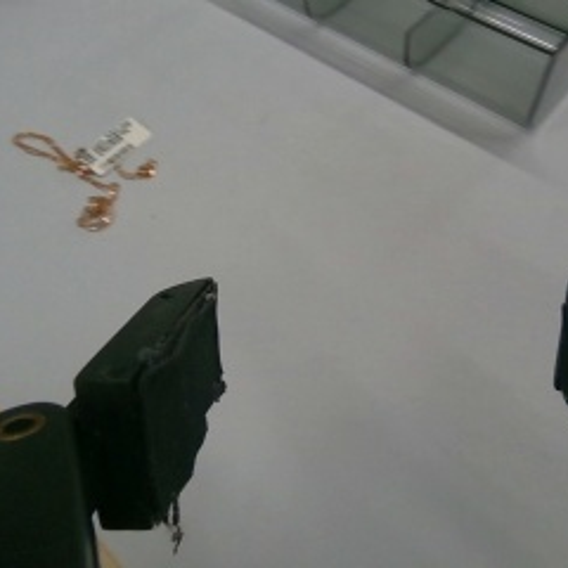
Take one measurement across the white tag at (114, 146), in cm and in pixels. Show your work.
Real size ≈ 3.0 cm
Endpoints: (86, 165), (143, 128)
Size in the image = √((143 - 86)² + (165 - 128)²) = 68 px
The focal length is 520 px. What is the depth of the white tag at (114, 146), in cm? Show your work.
Depth = focal length × real size / size in the image = 520 × 3.0 / 68 = 22.9 cm
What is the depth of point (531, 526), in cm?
15.8
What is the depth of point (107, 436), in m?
0.07
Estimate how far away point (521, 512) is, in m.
0.16
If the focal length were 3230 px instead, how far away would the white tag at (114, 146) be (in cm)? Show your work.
Depth = focal length × real size / size in the image = 3230 × 3.0 / 68 = 142.5 cm
